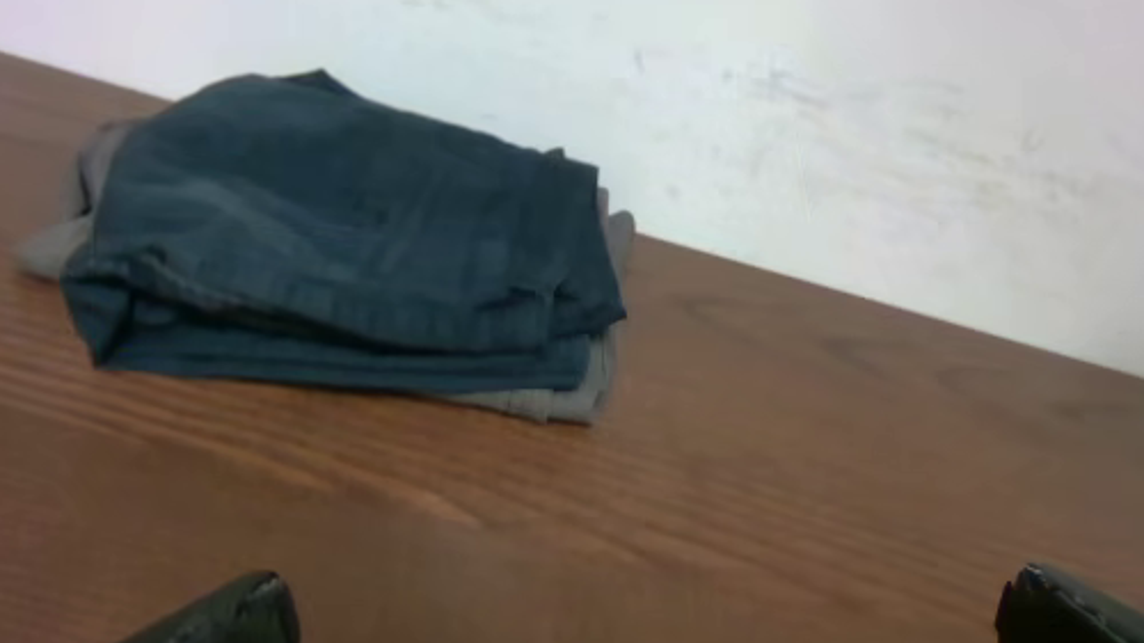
The width of the dark blue garment seen at (337, 243) is 0.256 meters.
